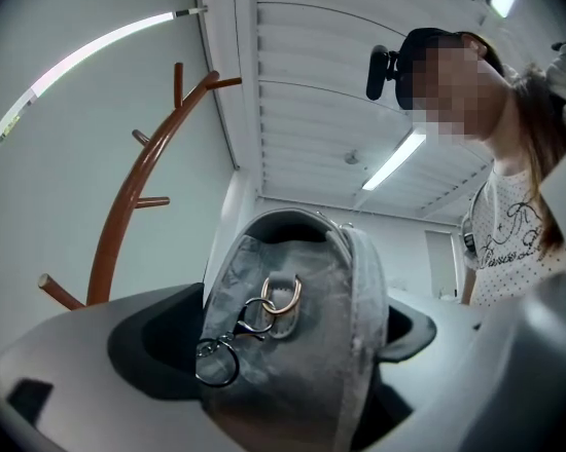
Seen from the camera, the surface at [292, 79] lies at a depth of 120.6 cm.
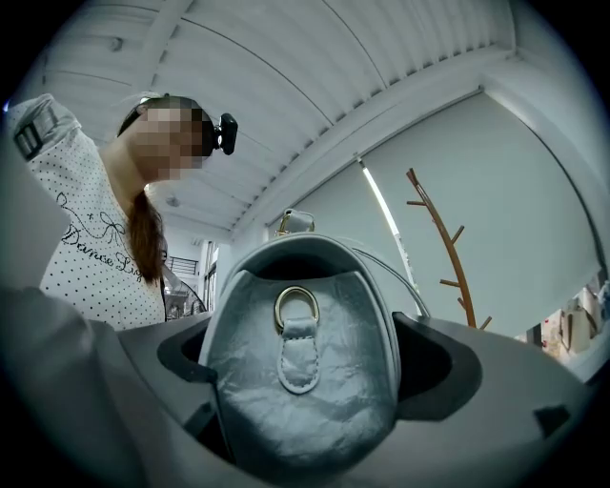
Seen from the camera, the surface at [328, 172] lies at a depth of 179.1 cm.
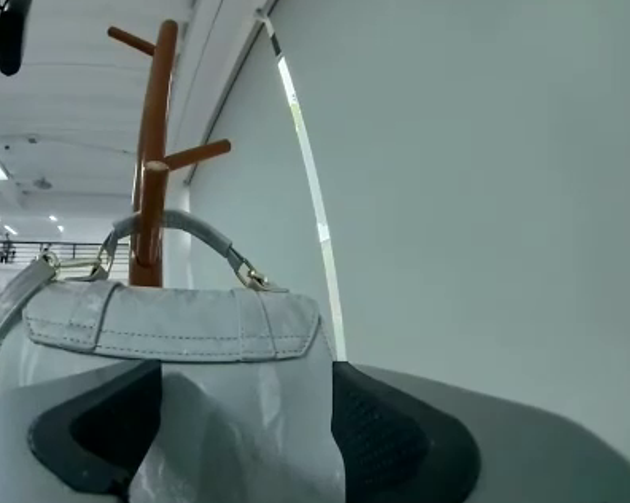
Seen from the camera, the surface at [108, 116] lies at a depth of 150.1 cm.
